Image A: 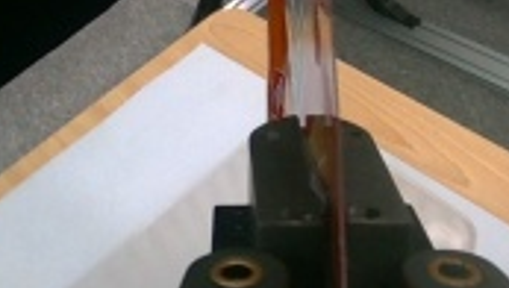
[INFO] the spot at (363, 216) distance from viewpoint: 8.2 cm
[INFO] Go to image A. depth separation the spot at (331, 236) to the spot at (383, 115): 41.1 cm
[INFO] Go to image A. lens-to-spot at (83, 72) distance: 149.9 cm
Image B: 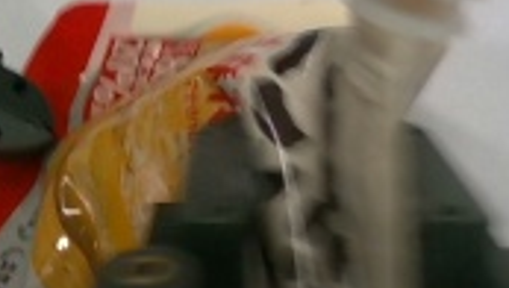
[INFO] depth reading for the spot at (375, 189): 8.4 cm
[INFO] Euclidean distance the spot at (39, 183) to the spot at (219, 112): 5.6 cm
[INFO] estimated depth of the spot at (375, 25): 10.6 cm
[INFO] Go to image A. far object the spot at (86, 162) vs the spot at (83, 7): The spot at (83, 7)
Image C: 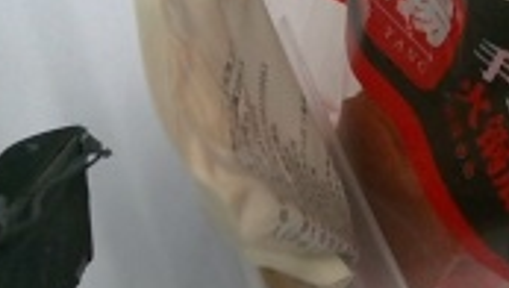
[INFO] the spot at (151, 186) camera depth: 25.7 cm
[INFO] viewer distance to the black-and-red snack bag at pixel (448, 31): 13.7 cm
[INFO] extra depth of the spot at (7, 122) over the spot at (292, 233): 15.7 cm
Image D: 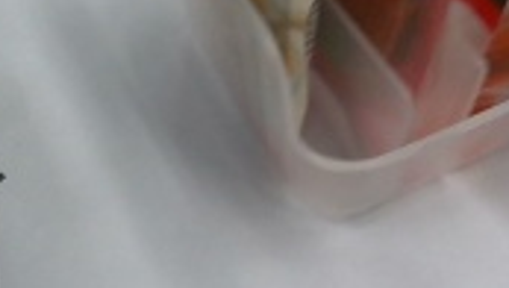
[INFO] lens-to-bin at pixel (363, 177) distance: 20.2 cm
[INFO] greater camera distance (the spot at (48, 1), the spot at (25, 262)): The spot at (48, 1)
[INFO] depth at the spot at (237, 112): 26.7 cm
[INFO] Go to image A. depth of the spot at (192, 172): 47.1 cm
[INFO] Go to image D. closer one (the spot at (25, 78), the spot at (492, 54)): The spot at (492, 54)
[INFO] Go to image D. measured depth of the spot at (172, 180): 24.9 cm
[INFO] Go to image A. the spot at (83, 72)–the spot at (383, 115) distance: 113.4 cm
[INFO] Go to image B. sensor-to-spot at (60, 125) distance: 15.3 cm
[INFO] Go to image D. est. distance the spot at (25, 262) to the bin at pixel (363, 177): 12.5 cm
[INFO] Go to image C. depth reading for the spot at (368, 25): 15.9 cm
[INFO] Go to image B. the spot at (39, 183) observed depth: 14.2 cm
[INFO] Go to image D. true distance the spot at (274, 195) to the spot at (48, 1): 15.0 cm
